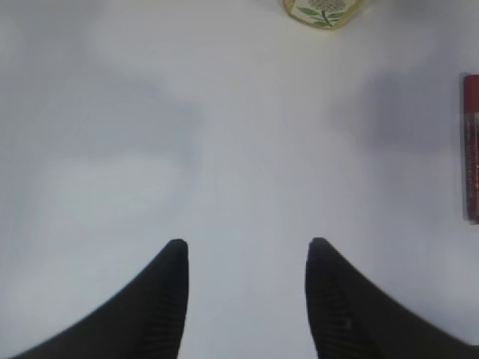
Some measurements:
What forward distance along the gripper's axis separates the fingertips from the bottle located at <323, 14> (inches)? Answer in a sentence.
Along the tool axis, the bottle located at <323, 14> sits beyond the tool tip by 8.6 in.

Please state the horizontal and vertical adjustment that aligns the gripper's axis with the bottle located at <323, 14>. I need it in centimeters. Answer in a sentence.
Aligning the claw with the bottle located at <323, 14> in the gripper's own frame takes 6.3 cm right and 8.0 cm up.

